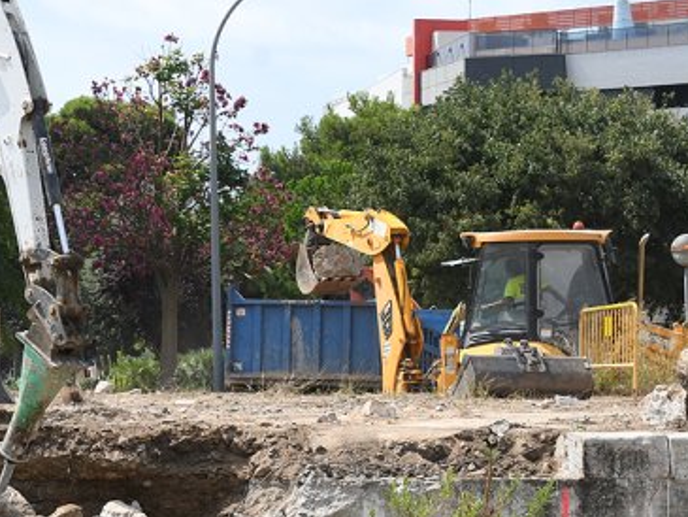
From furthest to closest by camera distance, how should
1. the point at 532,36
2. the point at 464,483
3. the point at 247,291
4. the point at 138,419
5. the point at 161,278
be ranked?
the point at 532,36, the point at 247,291, the point at 161,278, the point at 138,419, the point at 464,483

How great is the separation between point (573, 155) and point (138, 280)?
11.6 m

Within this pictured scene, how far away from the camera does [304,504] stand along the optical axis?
11267 mm

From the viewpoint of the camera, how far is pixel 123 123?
3682cm

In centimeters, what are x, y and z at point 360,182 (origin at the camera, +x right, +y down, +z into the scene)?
(43, -200, 4244)

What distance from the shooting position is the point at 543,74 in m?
69.7

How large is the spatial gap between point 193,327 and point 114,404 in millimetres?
33447

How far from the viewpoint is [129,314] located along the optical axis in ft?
151

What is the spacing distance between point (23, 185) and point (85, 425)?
252 cm

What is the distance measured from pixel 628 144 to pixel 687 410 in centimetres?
2833

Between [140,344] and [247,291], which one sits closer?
[140,344]

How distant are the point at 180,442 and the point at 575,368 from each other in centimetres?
653

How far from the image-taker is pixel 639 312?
18.9 m

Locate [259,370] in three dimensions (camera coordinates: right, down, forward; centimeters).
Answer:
(-153, 202, 2881)

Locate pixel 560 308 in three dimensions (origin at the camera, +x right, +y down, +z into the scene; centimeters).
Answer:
(265, 62, 2002)

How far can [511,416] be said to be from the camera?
45.8 feet

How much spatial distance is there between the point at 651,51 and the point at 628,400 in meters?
55.3

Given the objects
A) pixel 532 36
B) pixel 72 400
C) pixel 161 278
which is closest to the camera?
pixel 72 400

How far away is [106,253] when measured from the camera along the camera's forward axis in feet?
123

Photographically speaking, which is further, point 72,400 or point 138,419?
point 72,400

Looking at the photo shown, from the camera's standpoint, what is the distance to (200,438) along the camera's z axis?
1261 cm

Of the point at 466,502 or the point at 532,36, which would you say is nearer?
the point at 466,502

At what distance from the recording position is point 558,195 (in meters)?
39.9
